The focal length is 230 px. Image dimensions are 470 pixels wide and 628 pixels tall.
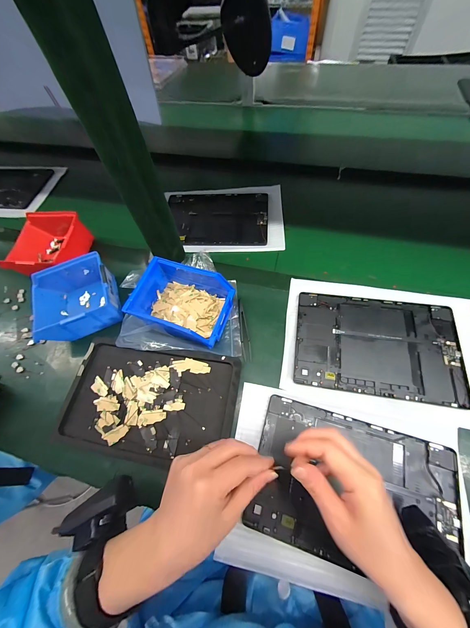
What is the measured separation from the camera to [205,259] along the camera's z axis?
445 mm

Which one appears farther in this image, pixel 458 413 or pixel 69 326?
pixel 69 326

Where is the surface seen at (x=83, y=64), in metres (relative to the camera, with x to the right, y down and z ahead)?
(-0.130, -0.214, 0.204)

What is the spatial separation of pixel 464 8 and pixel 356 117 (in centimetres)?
186.6

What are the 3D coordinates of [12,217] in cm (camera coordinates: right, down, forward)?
(-61.4, -26.5, 65.1)

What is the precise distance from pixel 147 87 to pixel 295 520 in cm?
79.9

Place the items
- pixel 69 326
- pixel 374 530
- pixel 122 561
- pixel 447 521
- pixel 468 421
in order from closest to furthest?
pixel 374 530
pixel 122 561
pixel 447 521
pixel 468 421
pixel 69 326

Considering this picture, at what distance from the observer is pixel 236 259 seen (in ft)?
1.520

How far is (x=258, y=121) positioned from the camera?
2.791 ft

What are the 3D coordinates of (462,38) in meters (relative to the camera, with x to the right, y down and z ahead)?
(1.567, -1.891, 1.622)

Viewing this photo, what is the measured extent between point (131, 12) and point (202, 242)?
0.414 metres

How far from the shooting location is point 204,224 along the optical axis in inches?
20.86

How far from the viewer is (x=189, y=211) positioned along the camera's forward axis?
0.550 meters

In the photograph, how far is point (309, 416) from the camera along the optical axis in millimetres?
328

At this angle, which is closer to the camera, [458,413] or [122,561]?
[122,561]

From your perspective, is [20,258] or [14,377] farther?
[20,258]

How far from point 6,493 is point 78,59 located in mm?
781

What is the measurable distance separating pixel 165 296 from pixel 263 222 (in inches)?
10.63

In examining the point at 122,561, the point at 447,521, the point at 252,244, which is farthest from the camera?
the point at 252,244

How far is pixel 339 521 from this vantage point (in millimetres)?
185

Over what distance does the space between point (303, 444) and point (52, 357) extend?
42.2cm

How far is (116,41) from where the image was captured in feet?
1.390

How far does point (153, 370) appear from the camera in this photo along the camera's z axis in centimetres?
36.7
